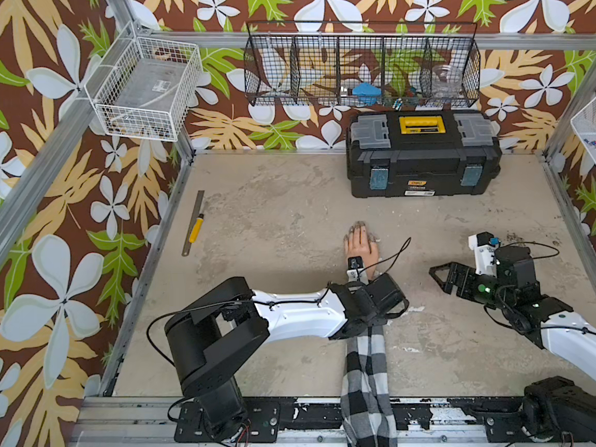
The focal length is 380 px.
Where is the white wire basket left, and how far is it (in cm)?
(143, 88), 86.8 cm
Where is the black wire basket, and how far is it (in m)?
(396, 64), 0.995 m
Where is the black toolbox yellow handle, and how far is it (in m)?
(428, 152), 0.990 m
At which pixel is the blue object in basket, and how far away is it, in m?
(364, 91), 0.962 m
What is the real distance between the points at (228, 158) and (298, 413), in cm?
78.7
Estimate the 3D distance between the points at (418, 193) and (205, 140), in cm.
70.6
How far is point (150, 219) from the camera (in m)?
1.045
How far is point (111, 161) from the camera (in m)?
0.876
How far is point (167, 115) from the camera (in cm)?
77.6
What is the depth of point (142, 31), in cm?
93.2
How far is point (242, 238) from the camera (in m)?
1.033
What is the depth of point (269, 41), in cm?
93.3
